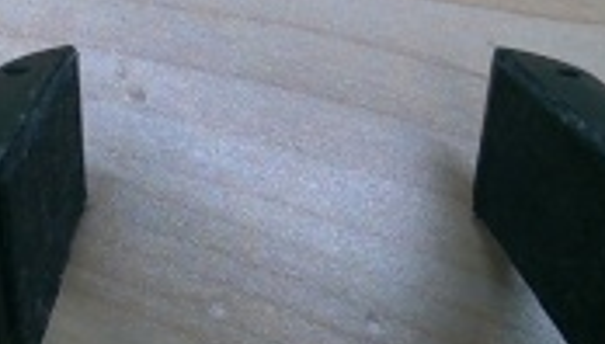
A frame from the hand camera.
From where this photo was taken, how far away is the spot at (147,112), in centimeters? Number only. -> 11.5
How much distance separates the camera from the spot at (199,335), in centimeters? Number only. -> 10.4
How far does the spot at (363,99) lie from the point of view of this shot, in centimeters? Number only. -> 11.9
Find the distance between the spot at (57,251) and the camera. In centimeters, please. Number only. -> 8.6
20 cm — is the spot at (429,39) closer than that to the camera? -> yes
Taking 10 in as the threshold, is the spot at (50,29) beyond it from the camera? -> no
